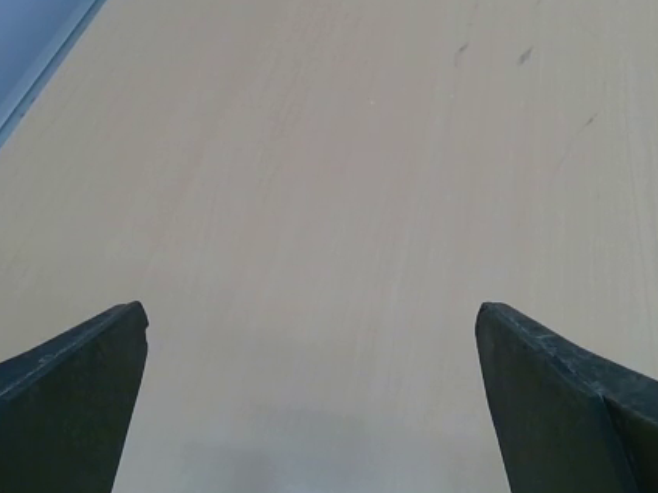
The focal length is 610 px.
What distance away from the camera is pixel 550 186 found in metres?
0.275

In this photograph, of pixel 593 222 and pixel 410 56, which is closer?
pixel 593 222

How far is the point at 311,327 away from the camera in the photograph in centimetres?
24.3

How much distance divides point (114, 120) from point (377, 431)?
209 mm

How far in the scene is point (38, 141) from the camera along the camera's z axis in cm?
31.1

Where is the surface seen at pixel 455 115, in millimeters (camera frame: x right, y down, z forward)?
(63, -66, 304)

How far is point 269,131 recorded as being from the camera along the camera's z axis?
30.5 centimetres

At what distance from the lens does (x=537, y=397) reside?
4.19 inches

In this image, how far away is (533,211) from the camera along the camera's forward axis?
26.8cm

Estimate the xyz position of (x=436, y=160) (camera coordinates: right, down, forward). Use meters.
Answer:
(0.051, -0.041, 0.288)

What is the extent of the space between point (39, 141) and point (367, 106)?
0.553 feet

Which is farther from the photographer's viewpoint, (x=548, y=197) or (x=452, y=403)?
(x=548, y=197)

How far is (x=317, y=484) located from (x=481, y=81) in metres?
0.217

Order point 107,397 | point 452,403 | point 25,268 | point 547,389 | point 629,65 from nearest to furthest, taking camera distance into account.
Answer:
point 547,389
point 107,397
point 452,403
point 25,268
point 629,65

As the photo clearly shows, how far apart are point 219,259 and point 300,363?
0.061 meters

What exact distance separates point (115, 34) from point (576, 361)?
1.108 ft

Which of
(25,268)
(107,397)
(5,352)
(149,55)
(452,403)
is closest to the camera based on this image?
(107,397)

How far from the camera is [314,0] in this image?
0.364 m

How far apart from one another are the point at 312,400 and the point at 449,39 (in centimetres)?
21.8

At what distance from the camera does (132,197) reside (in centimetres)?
28.6

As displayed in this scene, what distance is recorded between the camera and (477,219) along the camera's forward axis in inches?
10.53

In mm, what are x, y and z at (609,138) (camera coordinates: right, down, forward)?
(135, -52, 289)
